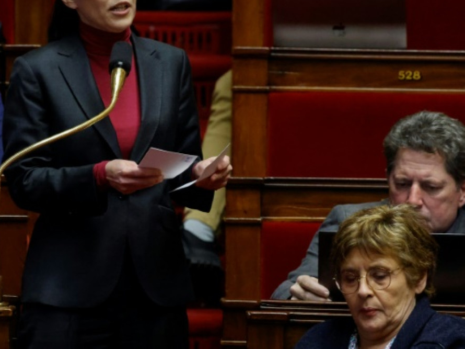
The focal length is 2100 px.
<question>Now find how far the dark trousers at x=106, y=323 is from the white paper in hand at x=206, y=170. (Unit: m) Reply in plain English.</question>
<answer>Somewhere around 0.4 metres.</answer>
<question>From where this photo was taken, how far away is the eyeglasses, in m? Reply in plain English.</question>
<answer>Roughly 4.2 metres.</answer>
<question>Please give distance of the eyeglasses at x=371, y=280 from the gooseneck microphone at x=115, y=82. (Unit: m) Reply in plain English.</question>
<answer>Around 0.6 metres, point to point.</answer>
